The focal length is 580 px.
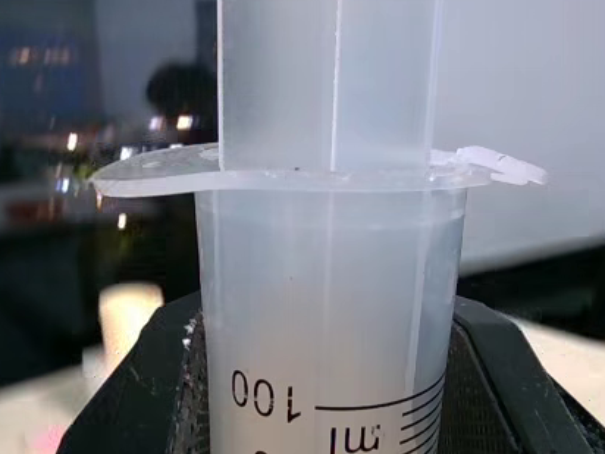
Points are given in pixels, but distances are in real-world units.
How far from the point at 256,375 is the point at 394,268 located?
0.072ft

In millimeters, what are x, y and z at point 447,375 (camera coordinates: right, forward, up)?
(20, 81, -21)

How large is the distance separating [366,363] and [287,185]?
0.077 ft

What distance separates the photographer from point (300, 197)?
6.7 centimetres

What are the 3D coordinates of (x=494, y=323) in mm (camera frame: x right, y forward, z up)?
(26, 78, -13)

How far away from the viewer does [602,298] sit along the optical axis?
3.061 feet

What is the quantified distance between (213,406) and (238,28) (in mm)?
50

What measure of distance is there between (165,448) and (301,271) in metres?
0.025

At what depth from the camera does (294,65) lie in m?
0.069

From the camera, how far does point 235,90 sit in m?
0.071

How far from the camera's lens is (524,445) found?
0.202 feet

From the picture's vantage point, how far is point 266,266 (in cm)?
7.0

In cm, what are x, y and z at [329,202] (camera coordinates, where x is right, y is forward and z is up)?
(0.3, 6.8, 0.3)

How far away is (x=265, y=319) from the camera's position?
0.070m

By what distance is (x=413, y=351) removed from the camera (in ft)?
0.235

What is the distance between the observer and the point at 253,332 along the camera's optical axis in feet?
0.234

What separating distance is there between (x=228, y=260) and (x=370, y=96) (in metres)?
0.027
